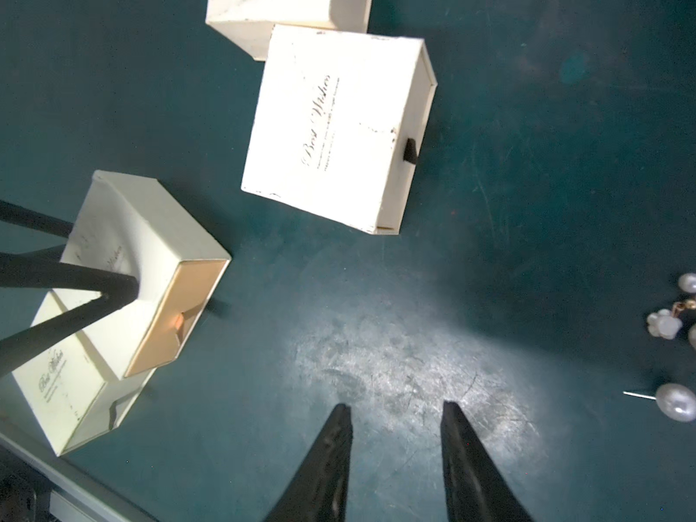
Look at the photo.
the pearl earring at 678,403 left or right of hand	Right
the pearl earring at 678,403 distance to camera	12.3 cm
